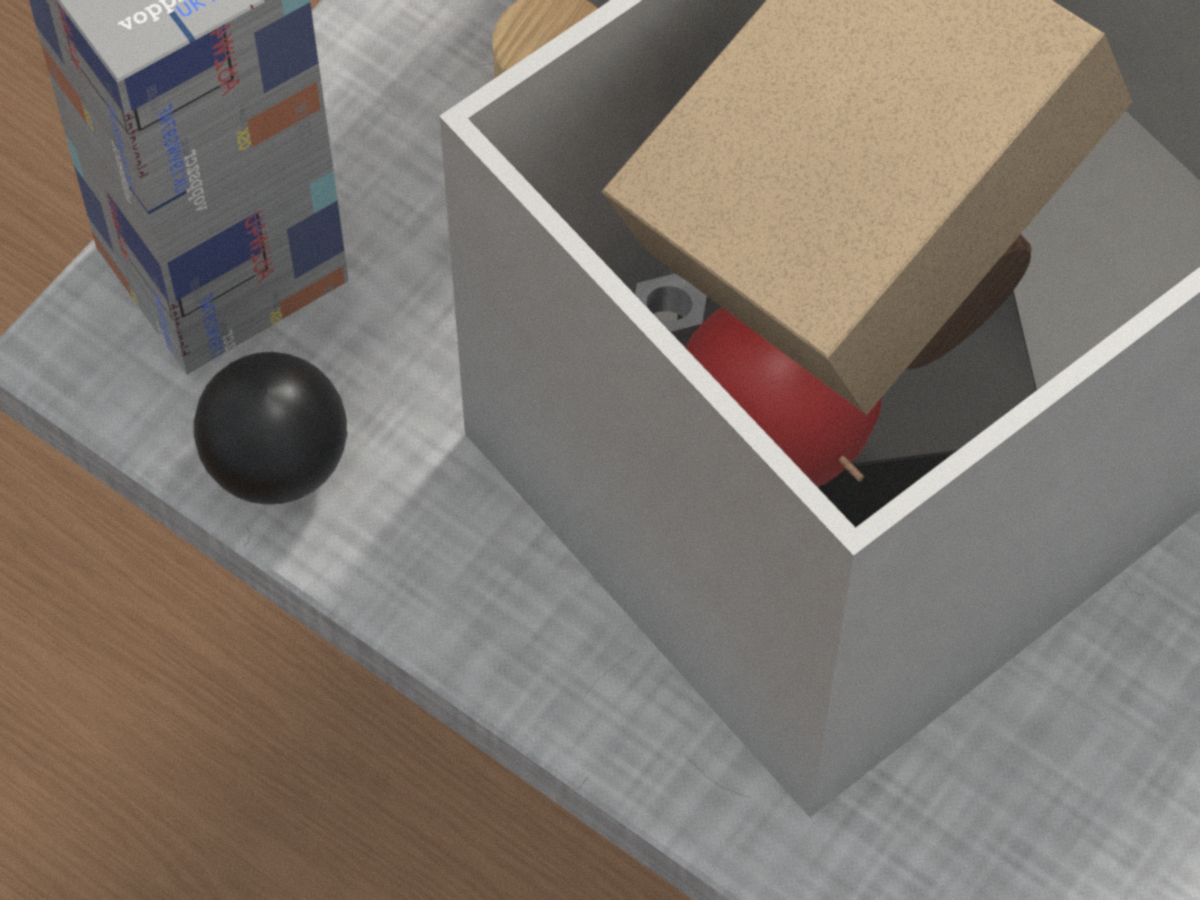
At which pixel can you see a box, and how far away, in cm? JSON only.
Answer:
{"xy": [867, 168], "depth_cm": 100.8}

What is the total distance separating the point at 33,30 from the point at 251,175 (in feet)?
3.67

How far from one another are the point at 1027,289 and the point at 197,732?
0.87 meters

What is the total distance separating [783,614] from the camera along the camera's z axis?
1038 mm

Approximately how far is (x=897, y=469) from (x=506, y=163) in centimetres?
21.5

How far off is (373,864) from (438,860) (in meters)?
0.04

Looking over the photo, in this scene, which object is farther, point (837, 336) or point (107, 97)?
point (107, 97)

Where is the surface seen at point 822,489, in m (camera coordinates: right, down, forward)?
(0.080, 0.014, 1.156)

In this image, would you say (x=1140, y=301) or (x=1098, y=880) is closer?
(x=1098, y=880)

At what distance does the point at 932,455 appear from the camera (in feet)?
3.75

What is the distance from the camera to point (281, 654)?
200.1cm

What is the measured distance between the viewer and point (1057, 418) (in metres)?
0.99

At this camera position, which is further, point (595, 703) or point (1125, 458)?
point (595, 703)

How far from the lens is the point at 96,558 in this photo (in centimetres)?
203.1

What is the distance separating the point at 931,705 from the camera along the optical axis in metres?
1.15

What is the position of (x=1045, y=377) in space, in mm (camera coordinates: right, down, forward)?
(170, -28, 1227)

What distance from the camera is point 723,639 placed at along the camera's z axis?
1107 mm

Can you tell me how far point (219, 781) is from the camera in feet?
6.44
